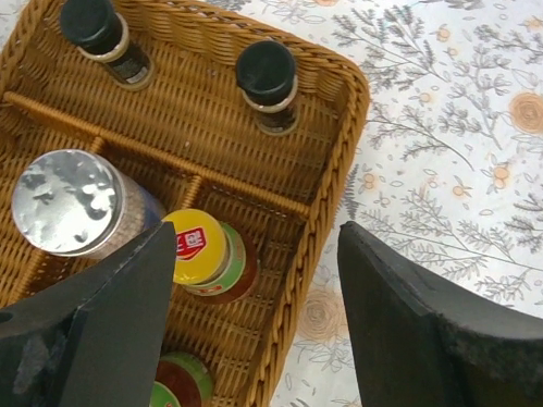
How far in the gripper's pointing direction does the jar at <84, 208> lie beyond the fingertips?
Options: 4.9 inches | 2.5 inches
2.5 inches
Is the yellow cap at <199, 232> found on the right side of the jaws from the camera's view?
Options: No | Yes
No
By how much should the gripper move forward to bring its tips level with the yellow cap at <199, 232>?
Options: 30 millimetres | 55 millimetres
30 millimetres
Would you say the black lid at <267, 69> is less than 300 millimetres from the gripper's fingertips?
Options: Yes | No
Yes
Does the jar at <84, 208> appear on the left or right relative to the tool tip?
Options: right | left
left
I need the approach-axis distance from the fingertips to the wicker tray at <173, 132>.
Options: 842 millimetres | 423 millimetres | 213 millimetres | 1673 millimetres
213 millimetres
